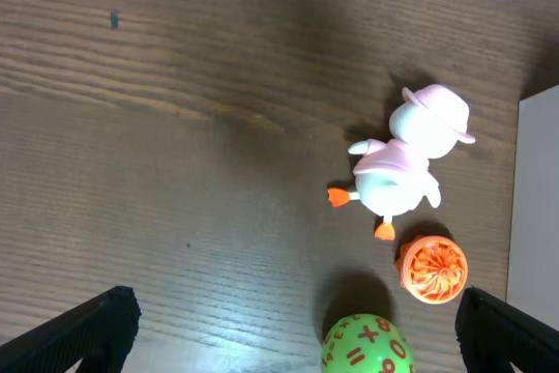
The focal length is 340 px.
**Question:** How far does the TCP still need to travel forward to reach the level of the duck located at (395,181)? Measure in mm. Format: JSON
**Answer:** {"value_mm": 141}

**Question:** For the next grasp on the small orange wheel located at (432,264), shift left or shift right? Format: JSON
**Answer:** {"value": "right"}

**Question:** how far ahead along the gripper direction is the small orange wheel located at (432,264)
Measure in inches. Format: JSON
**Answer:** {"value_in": 5.3}

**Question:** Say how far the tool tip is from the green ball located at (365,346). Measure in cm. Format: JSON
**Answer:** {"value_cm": 15.1}

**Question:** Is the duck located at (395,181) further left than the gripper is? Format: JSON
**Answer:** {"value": false}

